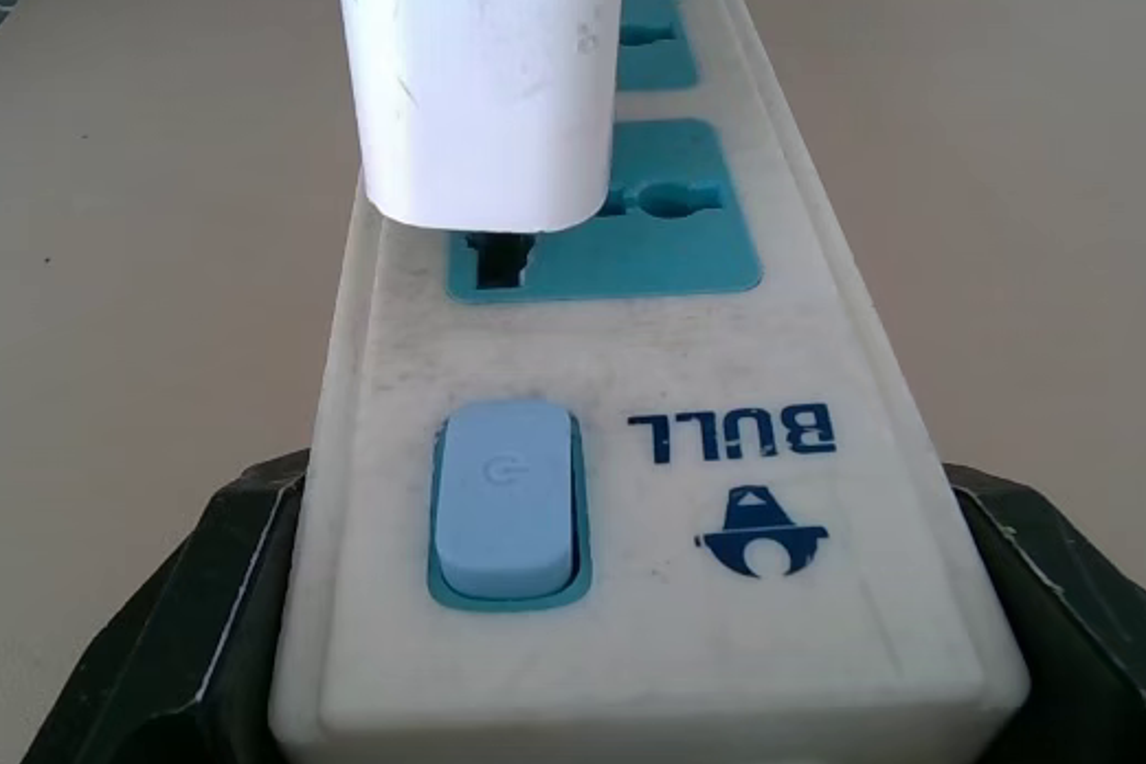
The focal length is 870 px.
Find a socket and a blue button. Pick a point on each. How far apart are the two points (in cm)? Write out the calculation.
Socket: pixel (657, 238), depth ≈ 9.2 cm
Blue button: pixel (506, 503), depth ≈ 6.8 cm
Gap in the image plane ≈ 2.9 cm
Depth gap = 9.2 − 6.8 = 2.4 cm
Distance = √(gap in the image plane² + depth gap²) = √(2.9² + 2.4²) = 3.8 cm
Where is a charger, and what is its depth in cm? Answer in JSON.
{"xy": [468, 40], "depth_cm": 6.7}
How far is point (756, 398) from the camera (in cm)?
7.8
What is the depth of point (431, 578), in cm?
6.7
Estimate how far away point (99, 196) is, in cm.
16.9
